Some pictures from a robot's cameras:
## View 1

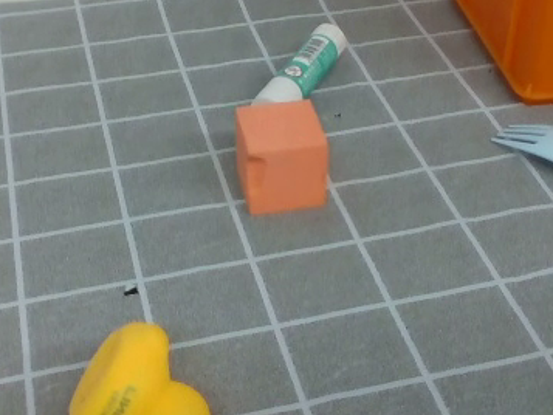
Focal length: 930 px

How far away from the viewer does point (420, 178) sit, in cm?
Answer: 45.6
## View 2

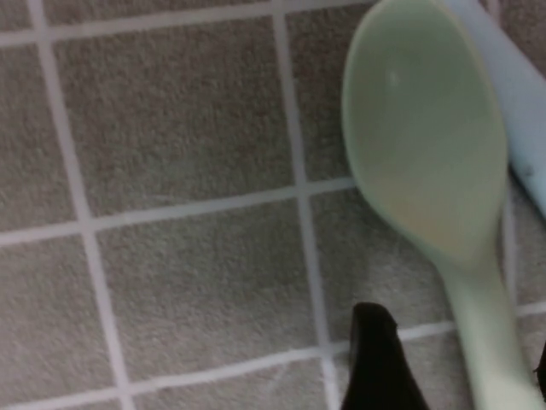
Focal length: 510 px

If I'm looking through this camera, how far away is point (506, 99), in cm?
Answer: 12.7
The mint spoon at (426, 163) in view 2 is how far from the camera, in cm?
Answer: 12.5
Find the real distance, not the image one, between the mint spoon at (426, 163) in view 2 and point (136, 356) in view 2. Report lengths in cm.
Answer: 8.6
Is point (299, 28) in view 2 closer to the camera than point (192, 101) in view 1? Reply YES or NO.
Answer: YES
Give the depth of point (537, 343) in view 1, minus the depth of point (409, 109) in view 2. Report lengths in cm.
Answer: 25.3
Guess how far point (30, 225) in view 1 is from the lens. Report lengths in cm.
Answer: 43.0
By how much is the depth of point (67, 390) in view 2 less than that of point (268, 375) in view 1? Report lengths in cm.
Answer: 23.5
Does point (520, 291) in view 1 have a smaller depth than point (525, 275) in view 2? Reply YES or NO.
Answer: NO
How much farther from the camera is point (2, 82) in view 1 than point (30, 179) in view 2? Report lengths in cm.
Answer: 40.1
